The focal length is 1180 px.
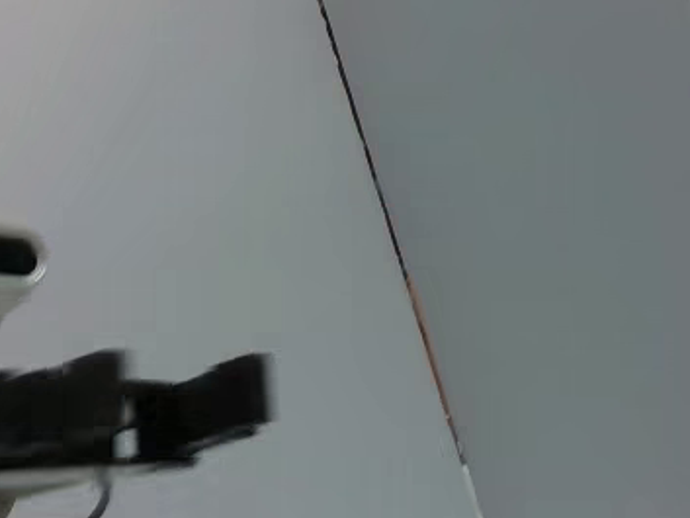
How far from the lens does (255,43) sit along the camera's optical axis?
38.59 inches

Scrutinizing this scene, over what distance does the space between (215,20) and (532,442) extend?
420 mm

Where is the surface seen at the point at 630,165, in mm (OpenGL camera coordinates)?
(173, 57, -710)

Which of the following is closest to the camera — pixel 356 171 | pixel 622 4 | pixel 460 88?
pixel 622 4

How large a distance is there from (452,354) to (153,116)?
30.0 centimetres

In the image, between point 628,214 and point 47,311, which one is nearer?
point 628,214

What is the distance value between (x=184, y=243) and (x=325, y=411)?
171 millimetres

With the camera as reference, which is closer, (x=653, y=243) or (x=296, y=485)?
(x=653, y=243)

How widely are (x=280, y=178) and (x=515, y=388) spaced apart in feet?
0.841

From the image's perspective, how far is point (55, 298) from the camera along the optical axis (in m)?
0.874

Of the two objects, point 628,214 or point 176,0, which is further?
point 176,0

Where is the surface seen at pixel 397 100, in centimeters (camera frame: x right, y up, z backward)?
(4.2, 12.5, -93.7)

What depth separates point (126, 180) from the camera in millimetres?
913

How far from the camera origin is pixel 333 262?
0.965 metres

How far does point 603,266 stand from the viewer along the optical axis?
0.753 metres

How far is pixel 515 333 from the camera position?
33.88 inches

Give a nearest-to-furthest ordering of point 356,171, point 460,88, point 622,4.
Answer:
point 622,4 < point 460,88 < point 356,171

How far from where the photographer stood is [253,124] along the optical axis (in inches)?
37.96

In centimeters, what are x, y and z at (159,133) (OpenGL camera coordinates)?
(-14.3, 9.6, -93.1)

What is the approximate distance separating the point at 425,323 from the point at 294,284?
0.115 metres

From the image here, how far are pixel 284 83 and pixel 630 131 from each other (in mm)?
361

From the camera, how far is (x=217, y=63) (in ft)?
3.160

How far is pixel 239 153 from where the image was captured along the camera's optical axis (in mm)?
954
